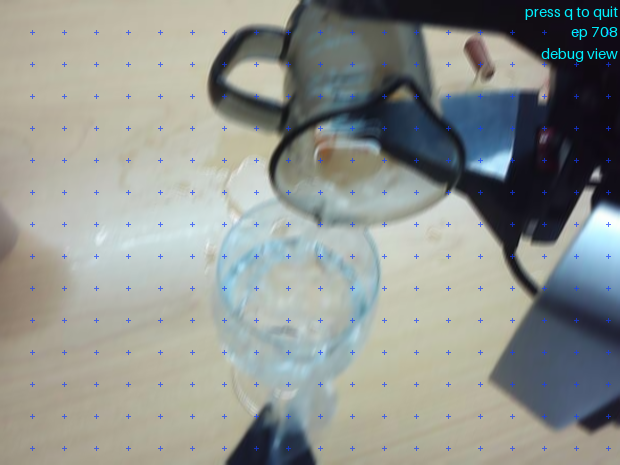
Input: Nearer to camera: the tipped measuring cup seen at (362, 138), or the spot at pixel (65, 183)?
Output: the tipped measuring cup seen at (362, 138)
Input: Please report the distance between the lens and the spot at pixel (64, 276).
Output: 0.385 m
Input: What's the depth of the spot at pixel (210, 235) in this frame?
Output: 0.411 m
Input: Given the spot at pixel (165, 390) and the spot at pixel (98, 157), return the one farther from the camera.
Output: the spot at pixel (98, 157)
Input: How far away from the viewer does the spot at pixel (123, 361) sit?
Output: 0.359 m
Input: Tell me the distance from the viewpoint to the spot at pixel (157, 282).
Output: 0.388 m
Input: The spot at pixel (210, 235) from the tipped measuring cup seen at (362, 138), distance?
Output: 0.286 m
